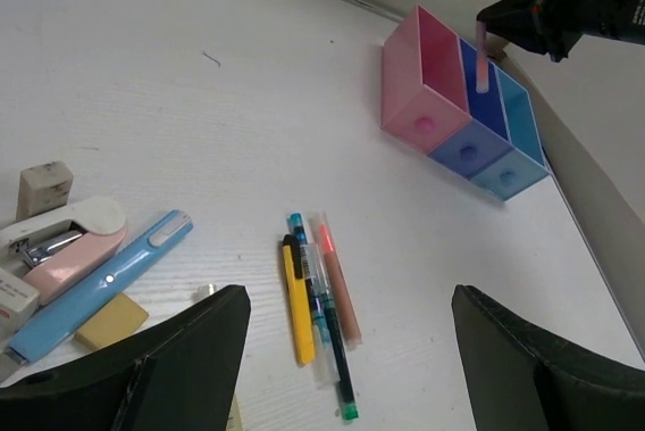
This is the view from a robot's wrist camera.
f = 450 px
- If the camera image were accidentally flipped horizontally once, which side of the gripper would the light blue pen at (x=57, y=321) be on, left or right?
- right
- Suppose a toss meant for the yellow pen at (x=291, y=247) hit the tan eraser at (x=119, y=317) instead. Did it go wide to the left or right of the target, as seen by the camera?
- left
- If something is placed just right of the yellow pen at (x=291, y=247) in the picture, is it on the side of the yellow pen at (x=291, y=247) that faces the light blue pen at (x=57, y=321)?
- no
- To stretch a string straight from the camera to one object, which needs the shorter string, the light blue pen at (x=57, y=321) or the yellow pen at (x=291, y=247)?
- the light blue pen
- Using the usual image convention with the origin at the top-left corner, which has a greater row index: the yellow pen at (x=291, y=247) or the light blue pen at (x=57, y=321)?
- the light blue pen
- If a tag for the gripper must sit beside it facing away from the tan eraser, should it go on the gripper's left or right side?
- right
